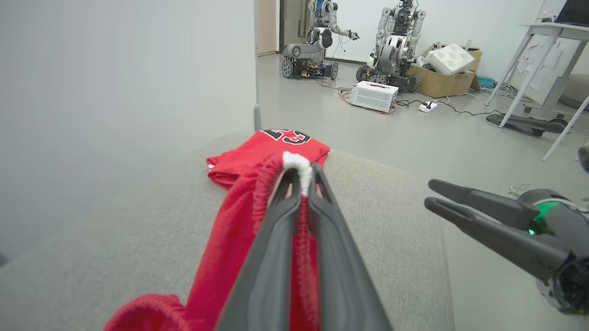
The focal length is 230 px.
viewer distance to the surface at (261, 135): 46.1 centimeters.
the surface at (447, 212) camera range: 15.7 centimeters.
direct distance the surface at (123, 292)–the surface at (407, 283): 32.1 centimeters.
camera-to-surface at (138, 282) distance: 23.3 centimeters.
farther of the surface at (407, 283) and the surface at (362, 119): The surface at (362, 119).
3D dist the surface at (138, 282) to the surface at (121, 95): 51.1 centimeters.
the surface at (121, 95) observed depth: 55.3 centimeters.
